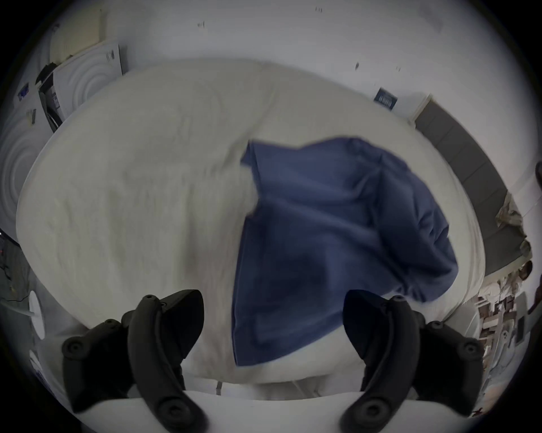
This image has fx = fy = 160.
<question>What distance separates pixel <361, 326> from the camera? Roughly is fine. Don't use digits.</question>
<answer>seven centimetres</answer>
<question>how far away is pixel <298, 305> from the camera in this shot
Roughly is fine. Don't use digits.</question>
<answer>fourteen centimetres</answer>
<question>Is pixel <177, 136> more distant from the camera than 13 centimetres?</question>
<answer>yes</answer>
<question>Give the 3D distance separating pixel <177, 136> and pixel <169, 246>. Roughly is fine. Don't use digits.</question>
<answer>seventeen centimetres</answer>
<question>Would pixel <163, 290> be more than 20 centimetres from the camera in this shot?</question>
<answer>no</answer>
